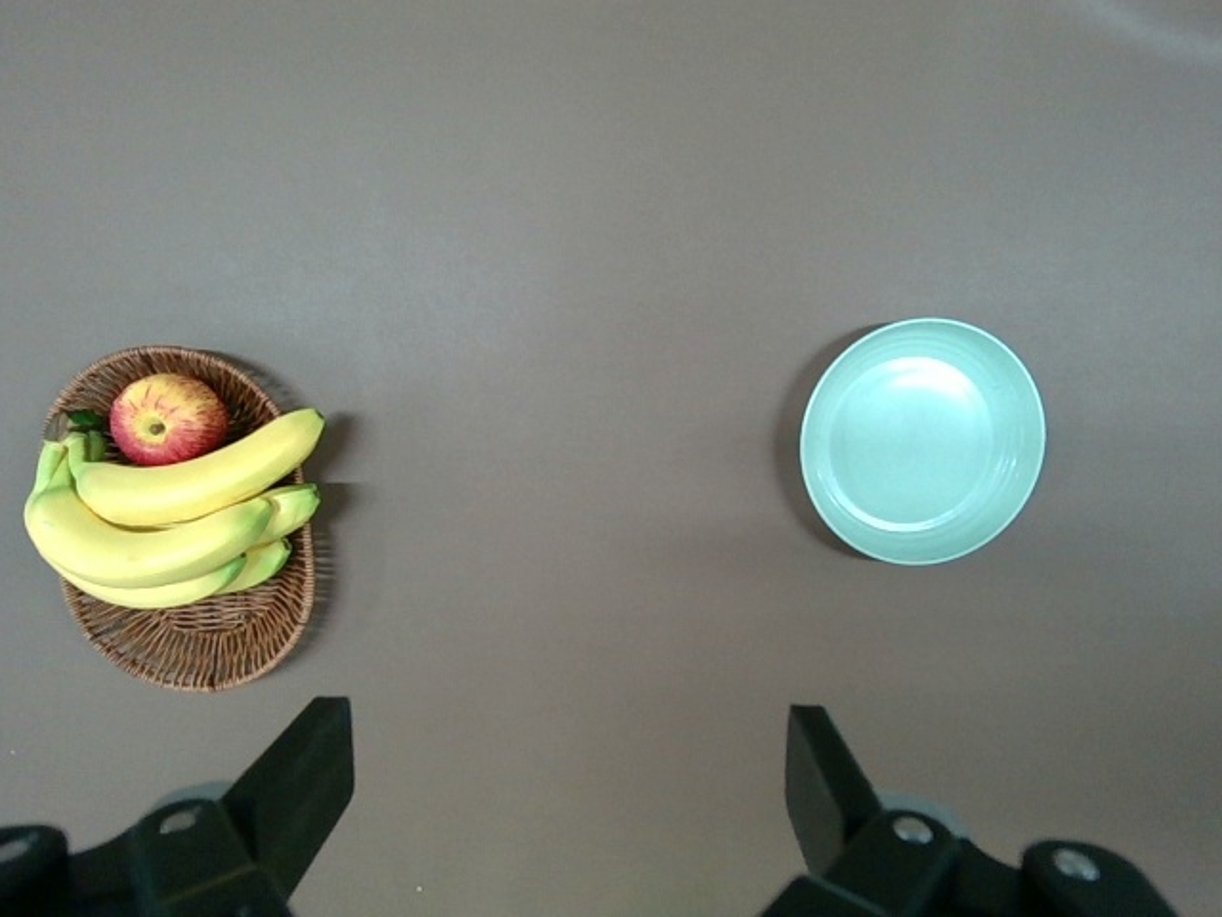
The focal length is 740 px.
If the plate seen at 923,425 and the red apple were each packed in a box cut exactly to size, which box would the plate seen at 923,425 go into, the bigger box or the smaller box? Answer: The bigger box.
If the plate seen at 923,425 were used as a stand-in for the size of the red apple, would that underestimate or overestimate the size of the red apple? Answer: Overestimate.
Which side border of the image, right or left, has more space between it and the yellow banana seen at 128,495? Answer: Right.
